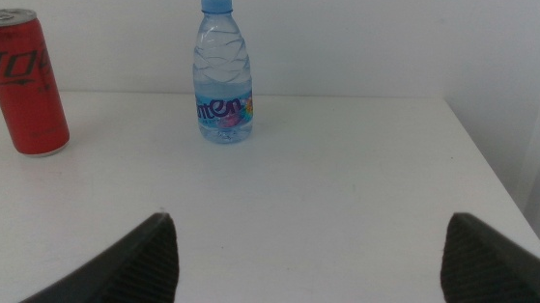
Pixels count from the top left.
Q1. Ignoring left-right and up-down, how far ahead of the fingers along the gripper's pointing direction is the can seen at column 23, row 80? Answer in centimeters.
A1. 33.0

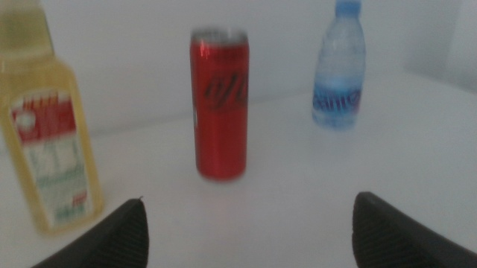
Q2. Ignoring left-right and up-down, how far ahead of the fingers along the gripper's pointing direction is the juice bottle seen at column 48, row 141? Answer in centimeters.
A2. 13.7

